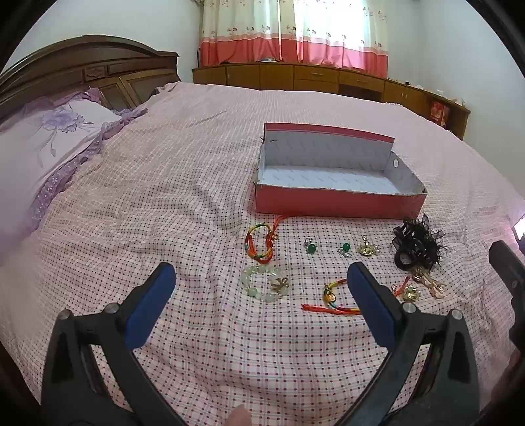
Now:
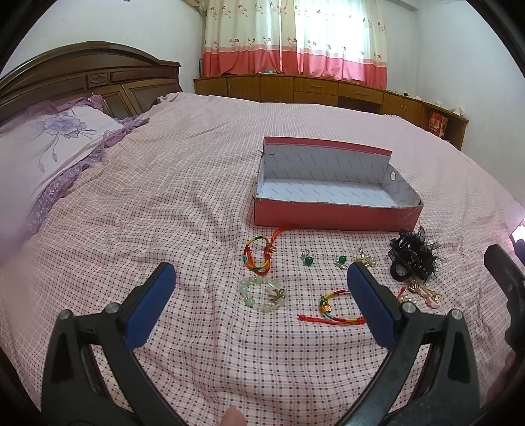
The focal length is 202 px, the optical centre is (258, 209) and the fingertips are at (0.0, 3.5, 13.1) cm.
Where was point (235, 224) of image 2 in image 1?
[236, 212]
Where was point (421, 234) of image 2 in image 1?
[425, 222]
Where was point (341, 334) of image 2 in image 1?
[345, 325]
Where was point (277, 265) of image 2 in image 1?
[279, 253]
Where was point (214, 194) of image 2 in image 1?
[215, 182]
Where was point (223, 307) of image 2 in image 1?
[225, 298]
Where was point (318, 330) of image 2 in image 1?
[323, 320]
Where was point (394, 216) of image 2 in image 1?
[398, 203]
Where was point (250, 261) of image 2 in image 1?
[252, 249]
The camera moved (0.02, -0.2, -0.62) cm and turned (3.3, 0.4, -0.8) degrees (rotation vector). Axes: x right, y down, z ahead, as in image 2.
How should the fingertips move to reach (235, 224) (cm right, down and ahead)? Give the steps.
Same point in image 1: (236, 212)
Lens distortion: small
With the camera's turn undone = (236, 212) rotated by (-3.3, -0.4, 0.8) degrees = (234, 223)
Shift in x = 234 − 235 = -1 px, too small to triangulate
Depth by eye ≈ 27.7 cm
Right of the camera = (x − centre x) × depth ÷ focal length = (235 − 258) × 27.7 ÷ 202 = -3.2 cm
Down from the camera = (y − centre y) × depth ÷ focal length = (224 − 209) × 27.7 ÷ 202 = 2.1 cm
From the fingertips = (right, down, depth) − fingertips = (-3.2, 2.1, 27.7) − (0.0, 3.5, 13.1) = (-3.2, -1.4, 14.6) cm
Between the fingers? no
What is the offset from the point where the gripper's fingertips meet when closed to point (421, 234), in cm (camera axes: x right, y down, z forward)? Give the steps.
Same point in image 1: (425, 222)
Lens distortion: too large to triangulate
Depth by eye ≈ 21.6 cm
Right of the camera ≈ 23.1 cm
Down from the camera ≈ 3.5 cm
From the fingertips = (right, down, depth) − fingertips = (23.1, 3.5, 21.6) − (0.0, 3.5, 13.1) = (23.1, 0.0, 8.5) cm
Between the fingers? no
